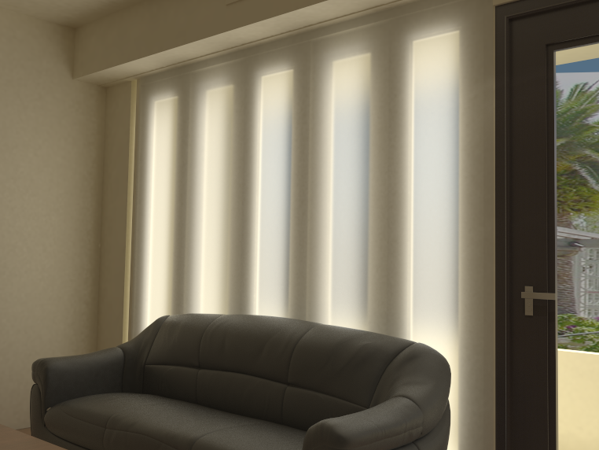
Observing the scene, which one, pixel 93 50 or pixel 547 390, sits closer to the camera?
pixel 547 390

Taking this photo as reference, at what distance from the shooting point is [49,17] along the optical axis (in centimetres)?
509

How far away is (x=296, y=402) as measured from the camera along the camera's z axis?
3412 mm

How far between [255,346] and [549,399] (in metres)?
1.45

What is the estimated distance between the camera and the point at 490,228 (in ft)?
10.8

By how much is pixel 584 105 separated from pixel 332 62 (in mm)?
1424

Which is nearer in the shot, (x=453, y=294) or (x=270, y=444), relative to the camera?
(x=270, y=444)

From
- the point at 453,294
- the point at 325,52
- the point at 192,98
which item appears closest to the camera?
the point at 453,294

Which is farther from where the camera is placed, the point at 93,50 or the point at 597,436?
the point at 93,50

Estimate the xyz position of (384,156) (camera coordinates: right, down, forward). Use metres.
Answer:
(0.45, -0.36, 3.69)

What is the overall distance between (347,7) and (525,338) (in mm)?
1922

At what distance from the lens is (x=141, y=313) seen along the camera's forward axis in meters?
5.03

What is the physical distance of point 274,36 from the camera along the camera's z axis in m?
4.21

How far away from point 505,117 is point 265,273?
5.59 feet

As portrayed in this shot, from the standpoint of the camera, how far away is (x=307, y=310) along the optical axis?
3990mm

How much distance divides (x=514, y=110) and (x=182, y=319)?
226cm

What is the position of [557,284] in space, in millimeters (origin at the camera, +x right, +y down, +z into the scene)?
(1143, 263, 3136)

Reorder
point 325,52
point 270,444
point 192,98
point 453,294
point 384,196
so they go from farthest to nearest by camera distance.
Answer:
point 192,98 → point 325,52 → point 384,196 → point 453,294 → point 270,444

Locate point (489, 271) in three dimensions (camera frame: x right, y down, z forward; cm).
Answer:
(88, 22, 327)

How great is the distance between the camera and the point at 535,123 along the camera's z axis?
3203 mm

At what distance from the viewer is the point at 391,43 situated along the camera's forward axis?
3.70 m

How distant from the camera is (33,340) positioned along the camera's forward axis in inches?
198

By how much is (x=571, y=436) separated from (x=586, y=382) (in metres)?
0.24
